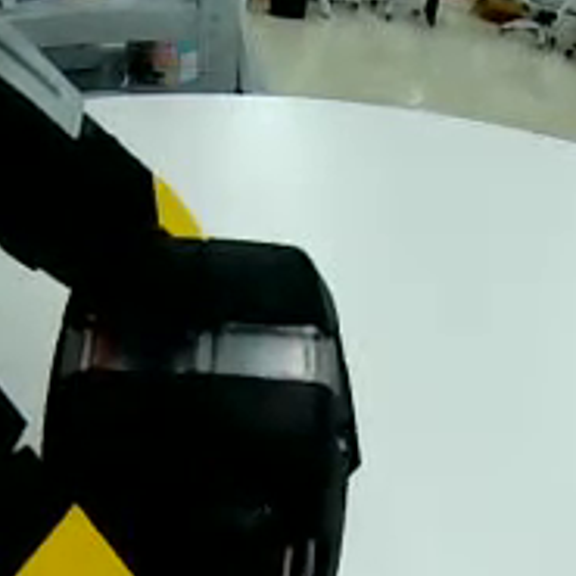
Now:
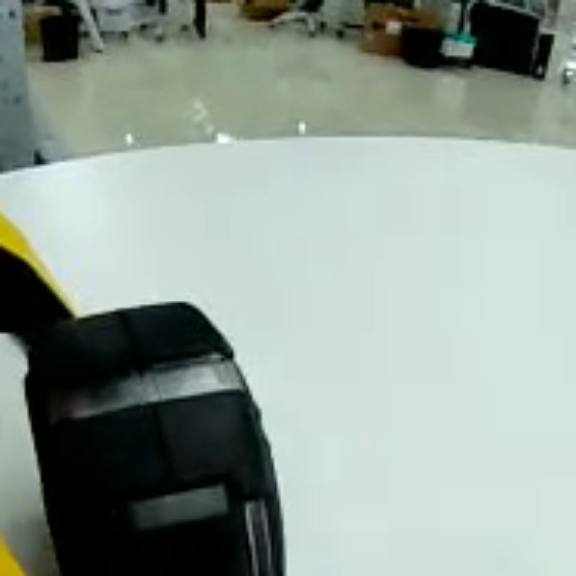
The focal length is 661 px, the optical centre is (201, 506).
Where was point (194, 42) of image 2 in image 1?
[422, 28]
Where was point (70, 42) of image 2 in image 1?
[298, 1]
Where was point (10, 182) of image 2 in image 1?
[200, 106]
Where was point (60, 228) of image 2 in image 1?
[226, 167]
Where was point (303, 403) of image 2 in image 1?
[438, 416]
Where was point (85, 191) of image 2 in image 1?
[263, 135]
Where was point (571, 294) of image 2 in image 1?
out of view
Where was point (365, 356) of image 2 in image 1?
[521, 381]
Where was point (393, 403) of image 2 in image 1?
[539, 442]
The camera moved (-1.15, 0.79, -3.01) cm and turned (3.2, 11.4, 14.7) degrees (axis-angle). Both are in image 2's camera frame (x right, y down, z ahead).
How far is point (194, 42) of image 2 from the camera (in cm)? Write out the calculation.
Same point in image 1: (422, 28)
Lens distortion: too large to triangulate
Depth ≈ 353.4 cm
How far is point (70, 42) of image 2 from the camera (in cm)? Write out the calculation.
Same point in image 1: (298, 1)
Lens distortion: too large to triangulate
Depth ≈ 323.2 cm
